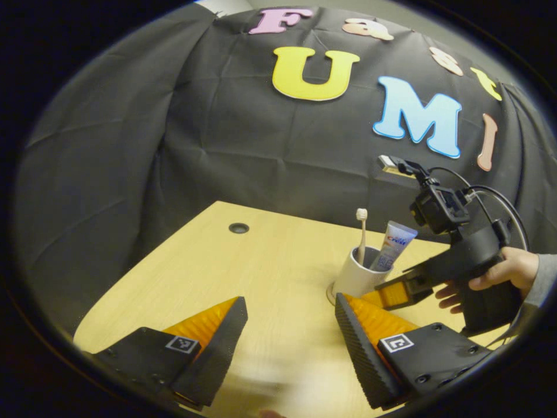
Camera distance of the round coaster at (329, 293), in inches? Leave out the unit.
14

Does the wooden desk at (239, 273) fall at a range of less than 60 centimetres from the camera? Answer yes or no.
yes

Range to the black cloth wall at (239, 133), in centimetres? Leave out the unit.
71

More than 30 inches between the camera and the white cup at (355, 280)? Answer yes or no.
no

